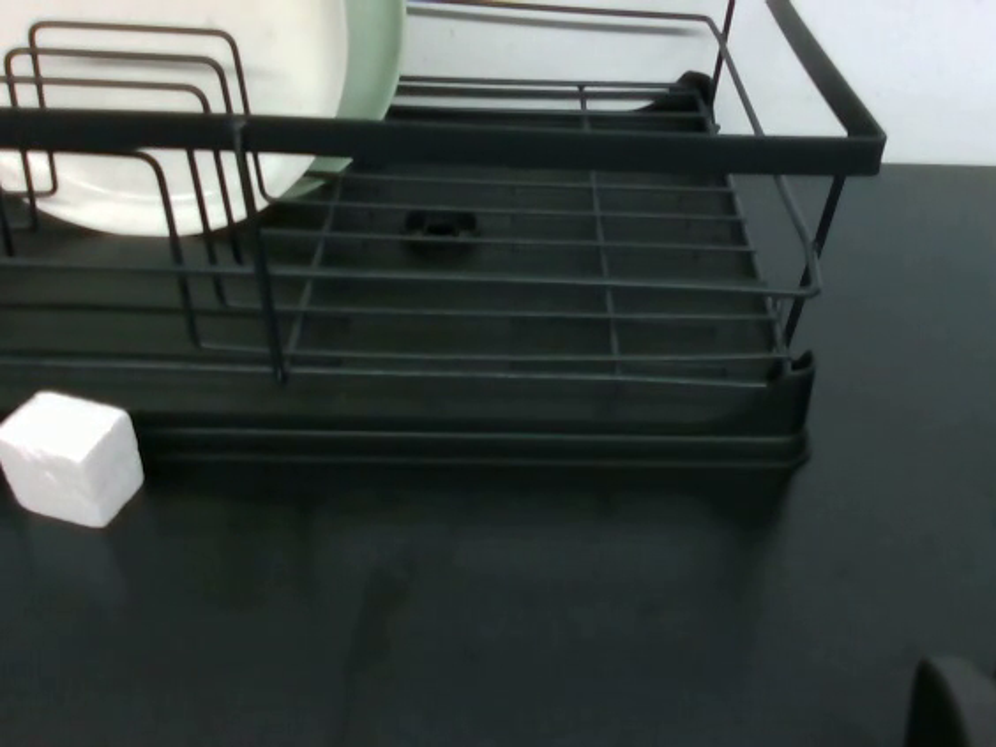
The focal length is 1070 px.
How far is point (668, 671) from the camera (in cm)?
35.8
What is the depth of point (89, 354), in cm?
43.9
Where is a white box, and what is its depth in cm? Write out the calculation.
Pixel: (67, 449)
Endpoints: (56, 517), (83, 400)
Apparent size = √((83 − 56)² + (517 − 400)²) = 120 px
Actual size ≈ 4.3 cm
Distance = focal length × actual size / apparent size = 1070 × 4.3 / 120 = 38.3 cm
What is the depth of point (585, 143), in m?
0.36
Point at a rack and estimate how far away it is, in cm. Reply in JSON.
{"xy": [523, 283], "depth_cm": 50.1}
